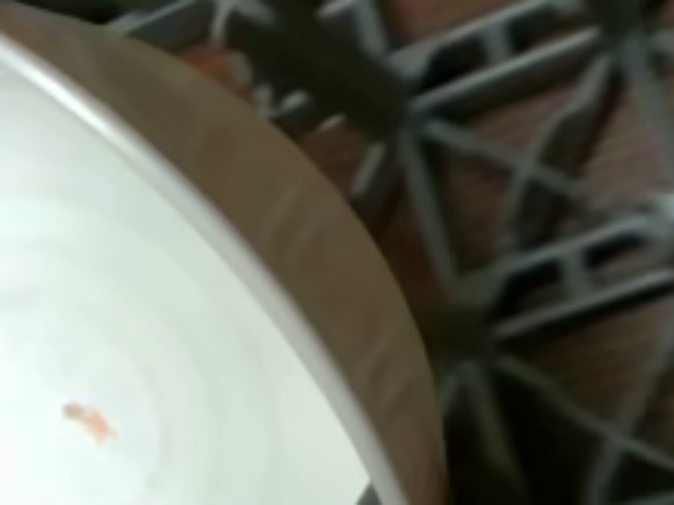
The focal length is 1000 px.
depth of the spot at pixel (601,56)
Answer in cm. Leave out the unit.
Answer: 21
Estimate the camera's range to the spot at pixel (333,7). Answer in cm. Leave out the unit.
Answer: 23
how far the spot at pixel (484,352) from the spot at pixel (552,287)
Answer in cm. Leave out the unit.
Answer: 2
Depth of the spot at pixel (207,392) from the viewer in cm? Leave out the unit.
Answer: 12
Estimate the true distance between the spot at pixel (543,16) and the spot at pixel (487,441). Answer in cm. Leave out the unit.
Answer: 9
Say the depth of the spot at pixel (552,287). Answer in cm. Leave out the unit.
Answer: 21
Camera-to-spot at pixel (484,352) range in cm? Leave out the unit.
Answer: 21
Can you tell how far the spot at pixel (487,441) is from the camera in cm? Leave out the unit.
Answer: 21
